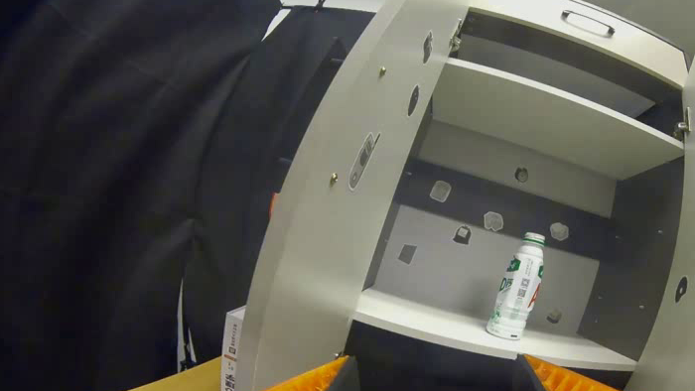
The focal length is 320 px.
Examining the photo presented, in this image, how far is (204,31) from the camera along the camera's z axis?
2.530 feet

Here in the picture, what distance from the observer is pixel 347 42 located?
1040 millimetres

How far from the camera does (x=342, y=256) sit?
0.968 ft

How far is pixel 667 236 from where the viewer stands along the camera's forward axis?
1.084 feet

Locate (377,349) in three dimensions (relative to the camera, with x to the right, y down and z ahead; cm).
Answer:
(4.8, 39.5, 64.3)

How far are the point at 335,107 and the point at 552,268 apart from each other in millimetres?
675

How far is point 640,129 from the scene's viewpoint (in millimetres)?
363

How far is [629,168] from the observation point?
1.620ft

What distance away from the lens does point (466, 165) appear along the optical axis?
27.40 inches

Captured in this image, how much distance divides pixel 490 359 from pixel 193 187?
3.234 ft

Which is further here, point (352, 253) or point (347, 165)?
point (352, 253)

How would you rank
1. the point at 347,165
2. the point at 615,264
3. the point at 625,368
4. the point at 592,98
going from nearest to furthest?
the point at 347,165, the point at 625,368, the point at 615,264, the point at 592,98

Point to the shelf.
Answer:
(441,326)

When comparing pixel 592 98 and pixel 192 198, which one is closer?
pixel 592 98

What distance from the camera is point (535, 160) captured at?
65.7cm

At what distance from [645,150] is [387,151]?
524mm

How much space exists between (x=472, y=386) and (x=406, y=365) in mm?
167

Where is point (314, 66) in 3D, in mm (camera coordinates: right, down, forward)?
(-143, -506, 1037)

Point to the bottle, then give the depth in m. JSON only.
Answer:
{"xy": [519, 288], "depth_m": 0.435}
